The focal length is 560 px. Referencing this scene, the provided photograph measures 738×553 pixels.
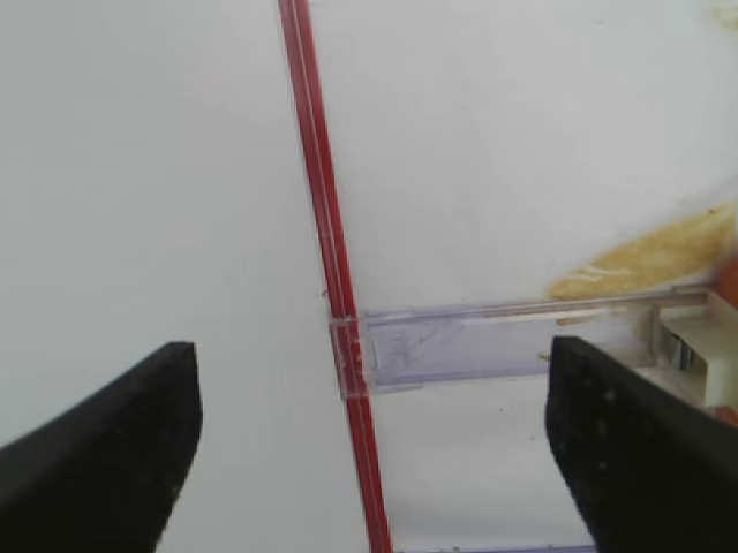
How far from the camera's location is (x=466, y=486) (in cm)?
27.3

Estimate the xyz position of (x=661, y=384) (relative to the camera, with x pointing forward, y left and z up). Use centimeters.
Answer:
(24.7, -12.6, -5.8)

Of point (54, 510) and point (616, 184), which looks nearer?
point (54, 510)

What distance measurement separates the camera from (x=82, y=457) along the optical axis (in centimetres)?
7.6

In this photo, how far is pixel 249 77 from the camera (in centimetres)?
21.3

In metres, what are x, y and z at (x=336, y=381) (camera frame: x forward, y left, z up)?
(0.258, 0.016, -0.060)

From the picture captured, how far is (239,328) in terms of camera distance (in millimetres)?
251

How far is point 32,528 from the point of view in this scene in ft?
0.210

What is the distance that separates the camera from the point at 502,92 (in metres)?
0.209

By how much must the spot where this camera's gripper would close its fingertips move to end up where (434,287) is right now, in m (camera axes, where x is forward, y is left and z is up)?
(0.118, -0.026, 0.012)

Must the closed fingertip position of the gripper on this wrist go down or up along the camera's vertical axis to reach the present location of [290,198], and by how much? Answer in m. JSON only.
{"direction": "up", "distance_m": 0.049}

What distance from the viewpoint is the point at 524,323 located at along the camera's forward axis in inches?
9.51

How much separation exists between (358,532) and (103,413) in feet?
0.773

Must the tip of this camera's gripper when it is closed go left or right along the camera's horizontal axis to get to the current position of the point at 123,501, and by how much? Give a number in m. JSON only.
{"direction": "left", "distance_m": 0.039}

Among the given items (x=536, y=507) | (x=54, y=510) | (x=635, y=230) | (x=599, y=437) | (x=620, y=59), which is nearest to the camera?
(x=54, y=510)

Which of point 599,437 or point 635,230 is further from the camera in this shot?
point 635,230

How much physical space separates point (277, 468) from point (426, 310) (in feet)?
0.366

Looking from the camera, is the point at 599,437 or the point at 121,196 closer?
the point at 599,437

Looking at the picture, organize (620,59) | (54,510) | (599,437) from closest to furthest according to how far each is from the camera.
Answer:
(54,510) < (599,437) < (620,59)

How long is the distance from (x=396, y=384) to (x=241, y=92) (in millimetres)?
141

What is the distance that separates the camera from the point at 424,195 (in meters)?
0.225

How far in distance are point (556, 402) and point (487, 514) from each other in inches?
7.54

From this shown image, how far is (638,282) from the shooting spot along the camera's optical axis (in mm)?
232

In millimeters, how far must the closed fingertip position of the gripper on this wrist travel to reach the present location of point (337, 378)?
140

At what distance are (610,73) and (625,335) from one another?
108 mm

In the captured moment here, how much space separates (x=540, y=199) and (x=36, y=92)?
200 millimetres

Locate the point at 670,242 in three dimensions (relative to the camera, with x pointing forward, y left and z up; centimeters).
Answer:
(22.5, -11.9, 0.3)
